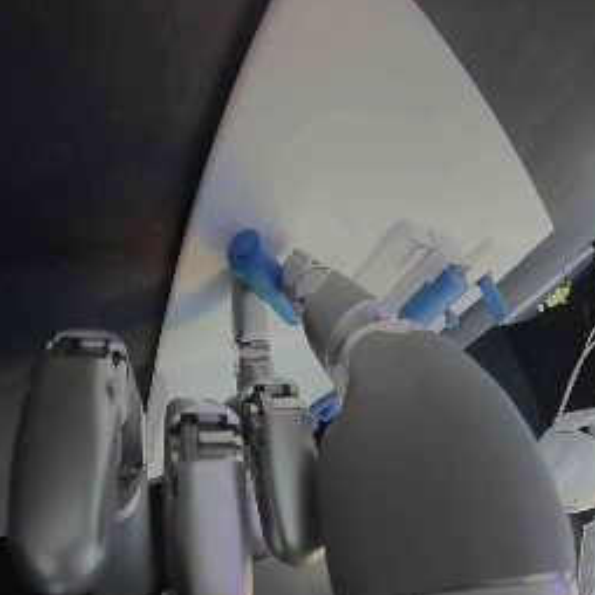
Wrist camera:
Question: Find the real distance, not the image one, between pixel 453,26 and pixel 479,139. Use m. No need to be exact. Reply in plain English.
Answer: In the real scene, pixel 453,26 and pixel 479,139 are separated by 0.06 m, point to point.

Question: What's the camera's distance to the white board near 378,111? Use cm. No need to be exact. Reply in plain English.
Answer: The white board near 378,111 lies at roughly 10 cm from the camera.

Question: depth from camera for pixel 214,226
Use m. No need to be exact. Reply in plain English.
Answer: The depth of pixel 214,226 is 0.11 m.

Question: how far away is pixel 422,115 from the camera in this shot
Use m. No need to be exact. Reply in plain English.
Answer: Pixel 422,115 lies at roughly 0.11 m from the camera.

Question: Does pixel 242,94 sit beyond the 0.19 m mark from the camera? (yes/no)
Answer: No.

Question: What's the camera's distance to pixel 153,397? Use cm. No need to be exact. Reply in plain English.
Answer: In this image, the depth of pixel 153,397 is roughly 18 cm.

